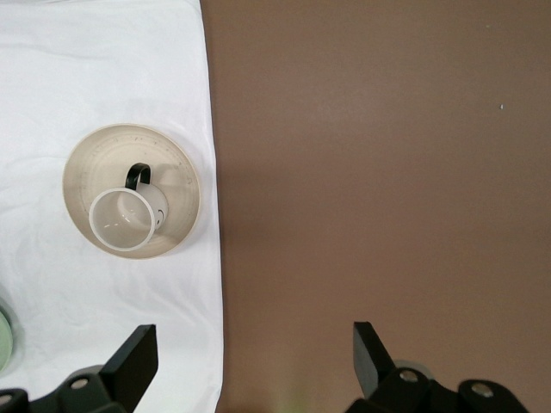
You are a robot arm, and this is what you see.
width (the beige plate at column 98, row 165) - 22.2 cm
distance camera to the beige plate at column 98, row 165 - 55.2 cm
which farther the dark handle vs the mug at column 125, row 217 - the mug
